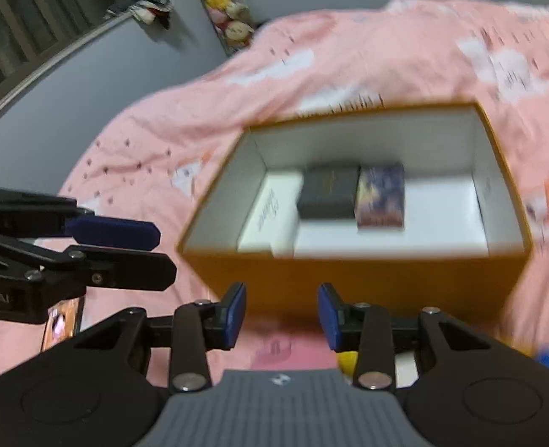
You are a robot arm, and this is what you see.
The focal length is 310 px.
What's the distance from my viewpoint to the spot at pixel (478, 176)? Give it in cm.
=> approximately 27.3 cm
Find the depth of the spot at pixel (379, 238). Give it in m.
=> approximately 0.307 m
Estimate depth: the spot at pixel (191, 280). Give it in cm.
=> approximately 35.0 cm
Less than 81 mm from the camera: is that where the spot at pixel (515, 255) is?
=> no
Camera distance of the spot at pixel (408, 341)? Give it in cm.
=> approximately 7.9 cm
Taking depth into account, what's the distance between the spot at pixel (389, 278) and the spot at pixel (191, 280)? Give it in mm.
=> approximately 230 mm
